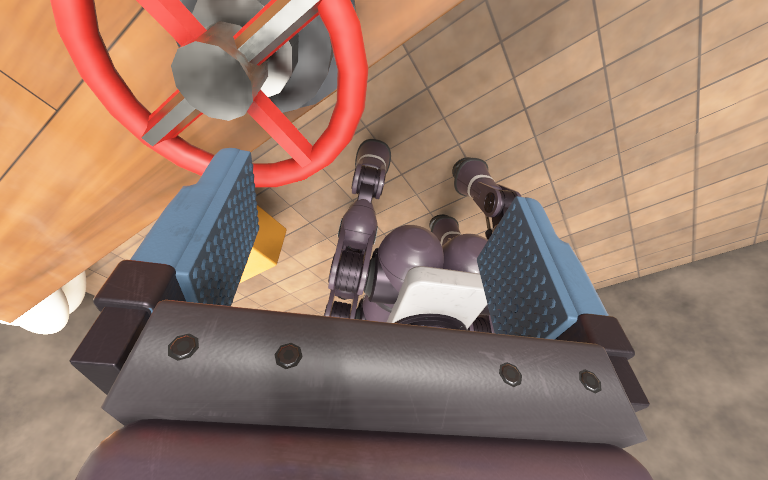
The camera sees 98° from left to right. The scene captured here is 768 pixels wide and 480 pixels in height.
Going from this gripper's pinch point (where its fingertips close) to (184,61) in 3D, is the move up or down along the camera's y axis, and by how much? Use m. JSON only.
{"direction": "up", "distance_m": 0.051}

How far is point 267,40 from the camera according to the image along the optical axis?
117mm

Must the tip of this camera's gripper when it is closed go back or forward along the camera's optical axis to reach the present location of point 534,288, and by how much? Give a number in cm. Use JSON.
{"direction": "back", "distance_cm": 2.7}

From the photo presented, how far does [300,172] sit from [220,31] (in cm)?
6.1

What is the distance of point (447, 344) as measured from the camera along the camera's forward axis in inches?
2.68

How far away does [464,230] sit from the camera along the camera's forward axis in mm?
1401

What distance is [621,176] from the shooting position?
119.9 cm

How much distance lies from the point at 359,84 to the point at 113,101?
0.10 metres

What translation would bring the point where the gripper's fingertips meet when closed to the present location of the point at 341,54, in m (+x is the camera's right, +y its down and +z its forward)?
(-0.014, -0.057, -0.010)

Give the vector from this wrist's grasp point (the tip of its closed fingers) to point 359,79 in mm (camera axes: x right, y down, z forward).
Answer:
(-8, -51, -3)

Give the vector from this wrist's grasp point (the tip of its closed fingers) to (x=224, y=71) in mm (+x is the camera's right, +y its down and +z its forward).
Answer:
(-55, -49, -13)

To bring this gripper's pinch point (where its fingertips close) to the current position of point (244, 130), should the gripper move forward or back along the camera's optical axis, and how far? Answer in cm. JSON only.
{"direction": "forward", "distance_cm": 9.5}

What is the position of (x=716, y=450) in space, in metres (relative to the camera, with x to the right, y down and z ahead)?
(1.175, 0.744, 1.177)

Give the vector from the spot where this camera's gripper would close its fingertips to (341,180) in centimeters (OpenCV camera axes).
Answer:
(-15.4, -20.6, 108.3)

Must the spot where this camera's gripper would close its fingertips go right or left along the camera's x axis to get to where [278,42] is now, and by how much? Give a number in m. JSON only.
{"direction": "left", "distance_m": 0.037}

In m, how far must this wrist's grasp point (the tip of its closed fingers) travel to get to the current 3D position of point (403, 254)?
0.58

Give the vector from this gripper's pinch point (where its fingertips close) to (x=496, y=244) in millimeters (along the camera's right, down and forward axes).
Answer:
(46, 12, 3)

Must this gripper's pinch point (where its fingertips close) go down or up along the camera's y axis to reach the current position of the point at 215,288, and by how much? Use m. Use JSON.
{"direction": "down", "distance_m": 0.024}

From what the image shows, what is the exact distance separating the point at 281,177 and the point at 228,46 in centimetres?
5.8

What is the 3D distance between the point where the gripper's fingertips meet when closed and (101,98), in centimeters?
12.1
